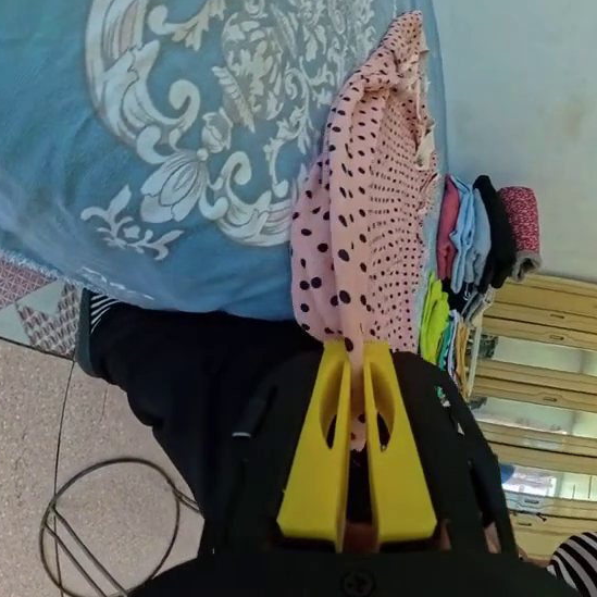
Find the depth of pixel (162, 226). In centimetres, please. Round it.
16

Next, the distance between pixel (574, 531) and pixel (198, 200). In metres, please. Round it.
2.23

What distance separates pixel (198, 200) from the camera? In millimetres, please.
156

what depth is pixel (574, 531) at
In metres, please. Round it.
0.91

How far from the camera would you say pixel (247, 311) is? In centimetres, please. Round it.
26

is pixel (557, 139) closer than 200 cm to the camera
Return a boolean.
true

